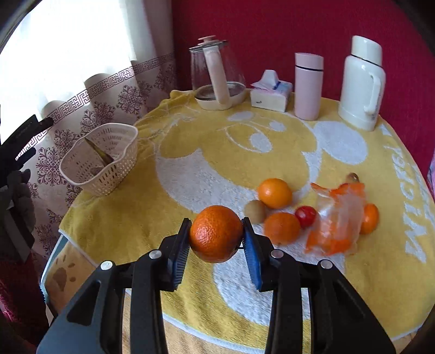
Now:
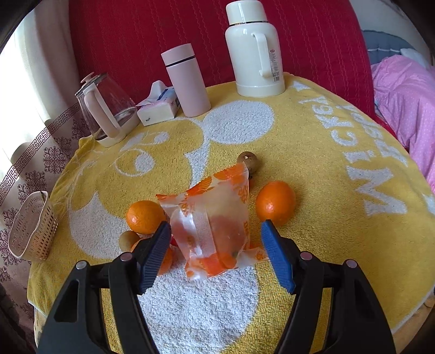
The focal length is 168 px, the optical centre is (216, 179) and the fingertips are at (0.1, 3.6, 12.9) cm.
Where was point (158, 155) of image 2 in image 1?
[275, 141]
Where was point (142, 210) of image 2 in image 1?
[276, 186]
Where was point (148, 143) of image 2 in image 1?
[264, 126]
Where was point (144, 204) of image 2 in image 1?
[279, 182]
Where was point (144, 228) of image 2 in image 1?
[275, 203]
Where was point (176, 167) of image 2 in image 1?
[294, 159]
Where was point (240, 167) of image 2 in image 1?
[362, 185]
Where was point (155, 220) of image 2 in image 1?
[285, 200]
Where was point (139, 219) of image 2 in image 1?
[272, 193]
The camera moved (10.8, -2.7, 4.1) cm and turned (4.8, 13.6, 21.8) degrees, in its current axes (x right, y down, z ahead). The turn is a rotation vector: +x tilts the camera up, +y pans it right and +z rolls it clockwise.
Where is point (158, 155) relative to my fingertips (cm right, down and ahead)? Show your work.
Match in image 1: (275, 141)
Lens distortion: too large to triangulate
Estimated depth ≈ 27.0 cm
Right of the camera ≈ -9.8 cm
Down from the camera ≈ -4.1 cm
Offset = (right, down, depth) - fingertips = (-9.8, -4.1, 27.0) - (0.1, 3.6, 12.9) = (-9.9, -7.7, 14.1) cm
Between the fingers? no
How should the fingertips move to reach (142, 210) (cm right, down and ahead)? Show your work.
Match in image 1: (276, 186)
Lens distortion: too large to triangulate
Estimated depth ≈ 15.9 cm
Right of the camera ≈ -7.6 cm
Down from the camera ≈ 3.1 cm
Offset = (right, down, depth) - fingertips = (-7.6, 3.1, 15.9) - (0.1, 3.6, 12.9) = (-7.7, -0.5, 3.0) cm
Between the fingers? no
